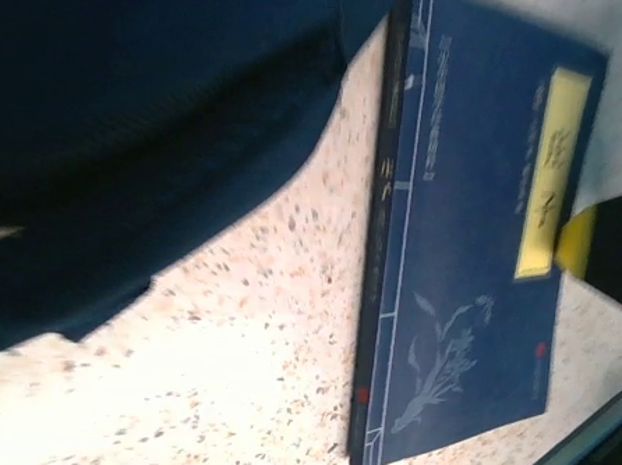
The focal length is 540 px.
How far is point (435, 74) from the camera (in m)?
0.196
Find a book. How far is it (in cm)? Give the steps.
Position in the image: (469, 234)
Opposite edges: (457, 441), (501, 9)
Size in the image = sqrt((501 - 457)^2 + (441 - 9)^2) = 434 px
Actual size ≈ 18.5 cm
Distance = focal length * actual size / size in the image = 540 * 18.5 / 434 = 23.0 cm
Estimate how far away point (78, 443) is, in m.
0.160
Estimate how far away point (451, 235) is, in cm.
22.1
